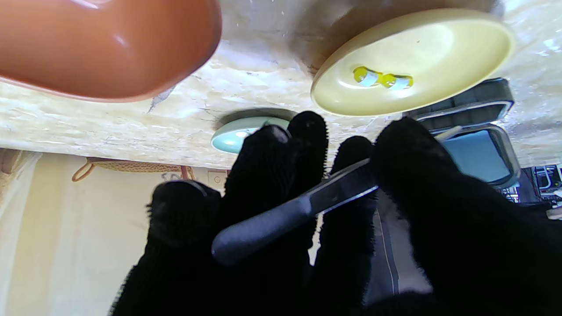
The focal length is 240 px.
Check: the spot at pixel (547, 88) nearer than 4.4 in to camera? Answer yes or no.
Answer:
No.
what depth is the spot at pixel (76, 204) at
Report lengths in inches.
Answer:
13.4 in.
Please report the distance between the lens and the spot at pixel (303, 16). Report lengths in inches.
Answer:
4.5 in.
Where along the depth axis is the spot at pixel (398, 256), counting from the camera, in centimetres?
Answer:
83.9 cm.
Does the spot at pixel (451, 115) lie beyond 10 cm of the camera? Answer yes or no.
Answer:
Yes.
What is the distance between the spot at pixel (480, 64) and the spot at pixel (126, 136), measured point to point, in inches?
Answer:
12.7 in.
